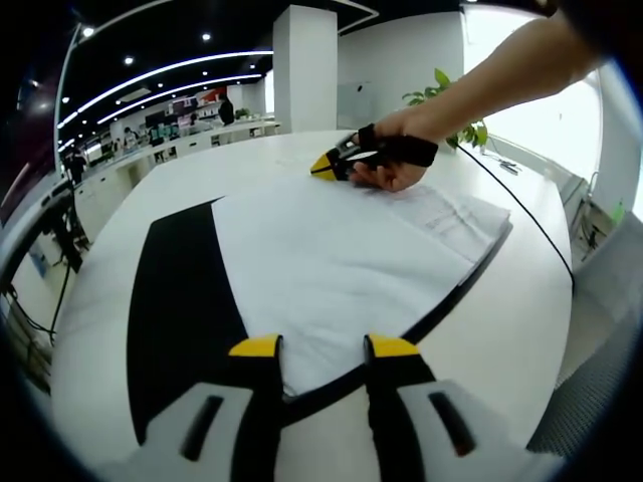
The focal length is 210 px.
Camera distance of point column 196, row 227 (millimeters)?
238 millimeters

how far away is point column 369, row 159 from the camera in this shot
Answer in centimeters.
27.5 centimeters

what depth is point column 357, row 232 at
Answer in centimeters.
21.2 centimeters

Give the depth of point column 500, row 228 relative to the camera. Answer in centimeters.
21.1 centimeters

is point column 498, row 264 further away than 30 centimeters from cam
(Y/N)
N

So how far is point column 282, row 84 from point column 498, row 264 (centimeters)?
313.3 centimeters

